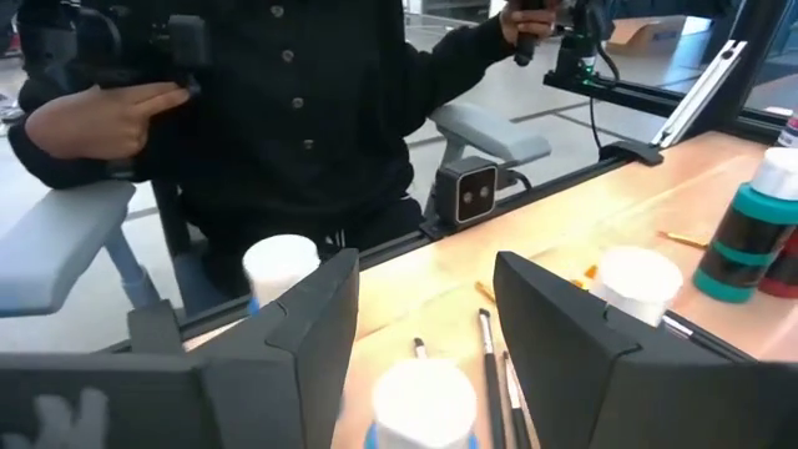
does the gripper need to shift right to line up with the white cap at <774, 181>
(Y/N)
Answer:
Y
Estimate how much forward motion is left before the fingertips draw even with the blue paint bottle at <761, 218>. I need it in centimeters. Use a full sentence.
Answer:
Along the gripper's pointing direction, the blue paint bottle at <761, 218> lies ahead of the fingertips by 12.8 cm.
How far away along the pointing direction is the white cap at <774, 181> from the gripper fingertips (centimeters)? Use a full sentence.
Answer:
The approach depth from the fingertips to the white cap at <774, 181> is about 12.8 cm.
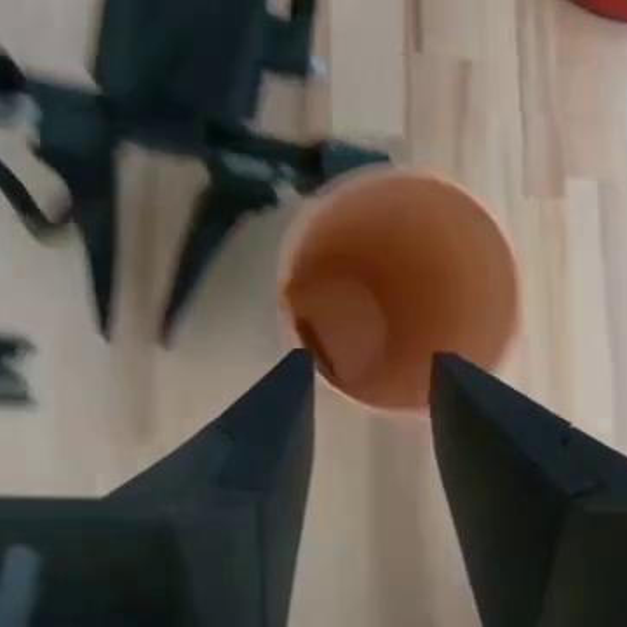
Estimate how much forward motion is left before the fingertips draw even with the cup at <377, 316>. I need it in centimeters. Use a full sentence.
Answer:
Along the gripper's pointing direction, the cup at <377, 316> lies ahead of the fingertips by 18.2 cm.
